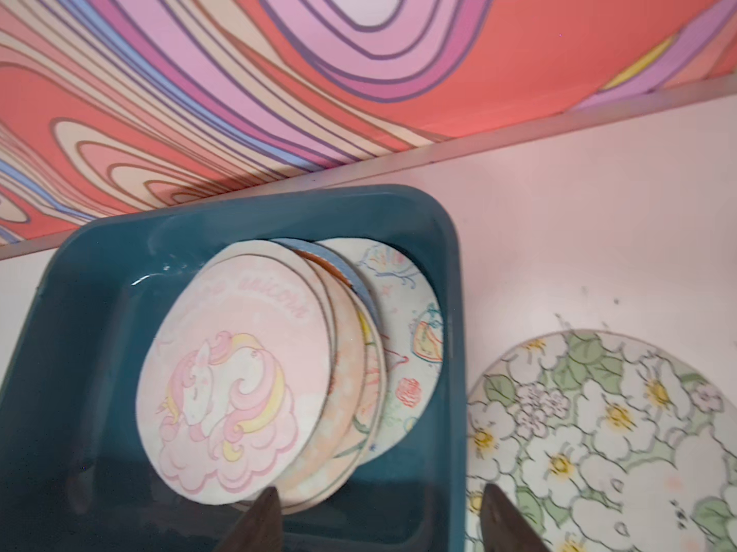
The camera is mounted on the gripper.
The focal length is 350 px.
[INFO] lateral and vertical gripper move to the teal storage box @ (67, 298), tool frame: Left by 28.3 cm, down by 4.2 cm
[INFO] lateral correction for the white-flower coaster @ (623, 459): Right
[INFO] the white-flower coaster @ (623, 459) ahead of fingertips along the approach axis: 9.5 cm
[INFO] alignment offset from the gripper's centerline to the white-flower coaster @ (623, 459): Right by 15.1 cm, down by 9.1 cm
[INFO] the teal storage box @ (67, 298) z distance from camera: 30.6 cm
